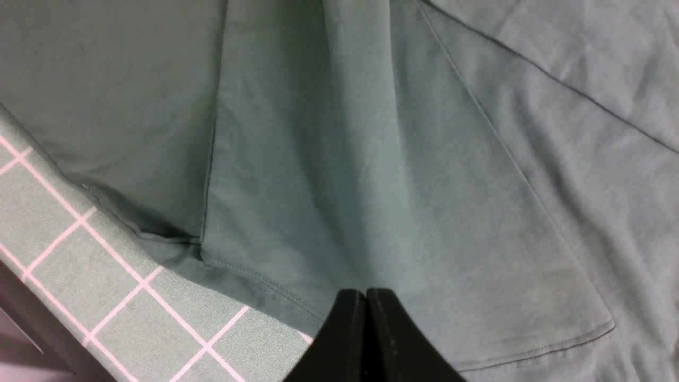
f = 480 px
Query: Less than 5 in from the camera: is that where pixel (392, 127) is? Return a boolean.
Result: false
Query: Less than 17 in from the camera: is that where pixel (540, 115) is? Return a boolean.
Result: true
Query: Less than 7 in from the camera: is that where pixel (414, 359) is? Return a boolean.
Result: true
